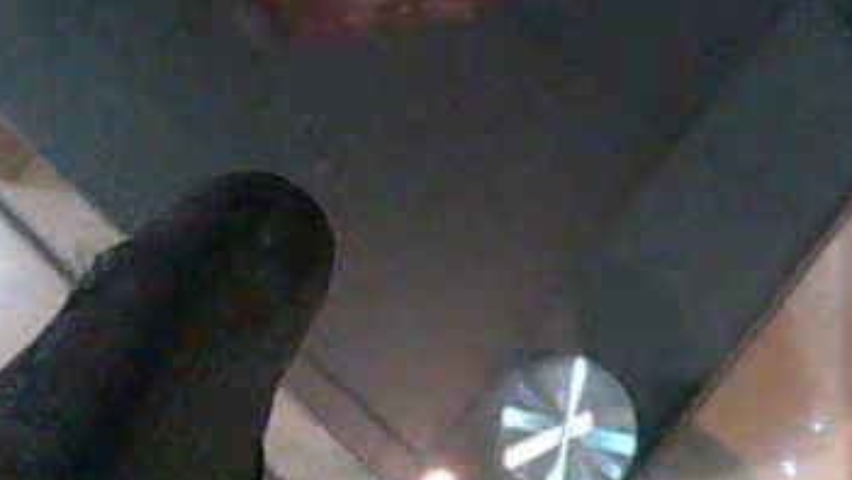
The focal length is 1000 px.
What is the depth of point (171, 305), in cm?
7.2
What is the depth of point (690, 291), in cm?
22.6
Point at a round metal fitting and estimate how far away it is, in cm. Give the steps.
Location: (568, 427)
Opposite edges: (492, 433), (636, 433)
Apparent span = 636 - 492 = 144 px
Actual span: about 3.1 cm
Depth = focal length * actual span / apparent span = 1000 * 3.1 / 144 = 21.5 cm
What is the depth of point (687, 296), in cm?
22.6
